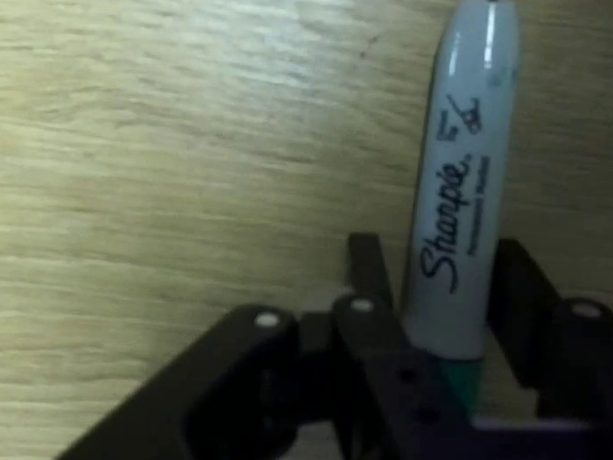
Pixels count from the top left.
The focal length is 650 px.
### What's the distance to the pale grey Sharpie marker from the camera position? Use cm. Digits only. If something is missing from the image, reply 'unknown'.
15.3

